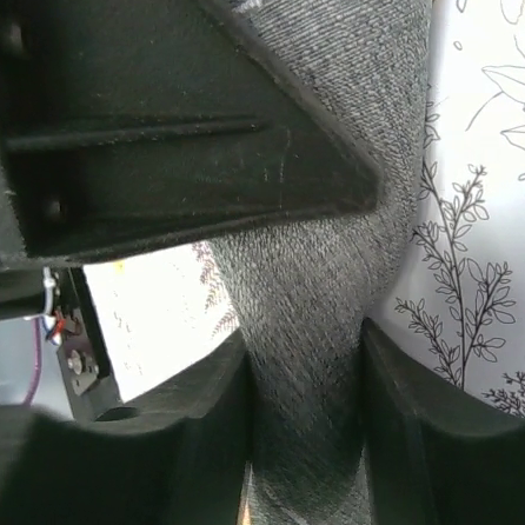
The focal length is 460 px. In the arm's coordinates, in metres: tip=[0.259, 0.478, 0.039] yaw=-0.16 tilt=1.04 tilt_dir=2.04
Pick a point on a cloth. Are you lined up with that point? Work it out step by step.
Cloth: at (304, 280)
Spot straight below the gripper: (345, 319)
Gap right in the picture ≈ 0.020 m (measured parallel to the ground, though from here the point appears left of the landing spot)
Gap up in the picture ≈ 0.018 m
Picture right, in the arm's axes = (cos(yaw), sin(yaw)) = (cos(-0.16), sin(-0.16)) = (0.987, -0.159)
Picture up, in the arm's axes = (-sin(yaw), cos(yaw)) = (0.159, 0.987)
Move = gap right × picture right + gap up × picture up = 0.020 × (0.987, -0.159) + 0.018 × (0.159, 0.987) = (0.023, 0.015) m
Target = tip + move = (0.259, 0.478) + (0.023, 0.015) = (0.282, 0.493) m
Distance to move = √(0.023² + 0.015²) = 0.027 m
Lined up (within 0.02 m)? 0.027 ≥ 0.02, so no
